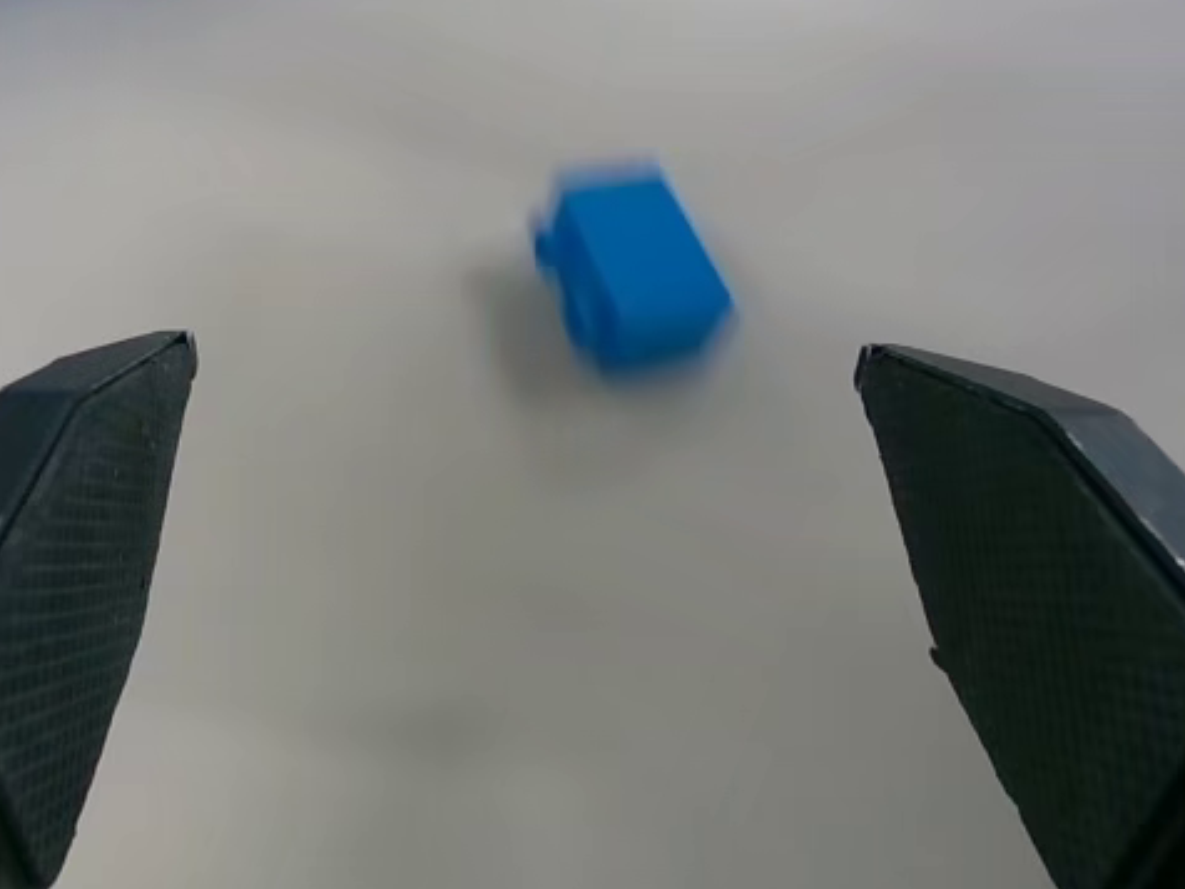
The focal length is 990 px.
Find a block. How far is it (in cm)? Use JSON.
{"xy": [631, 267], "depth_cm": 15.5}
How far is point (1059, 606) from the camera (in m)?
0.068
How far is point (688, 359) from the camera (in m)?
0.161
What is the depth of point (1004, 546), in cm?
7.5
